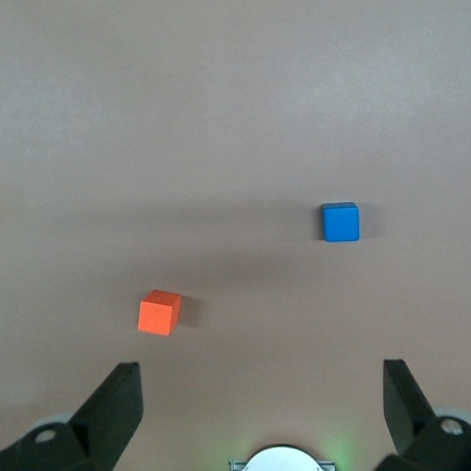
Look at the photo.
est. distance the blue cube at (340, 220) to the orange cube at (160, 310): 12.1 in
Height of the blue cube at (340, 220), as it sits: 2.0 in
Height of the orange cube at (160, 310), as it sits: 2.0 in
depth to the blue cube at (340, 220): 23.1 in
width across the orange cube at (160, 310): 2.3 in
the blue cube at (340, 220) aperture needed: 2.0 in
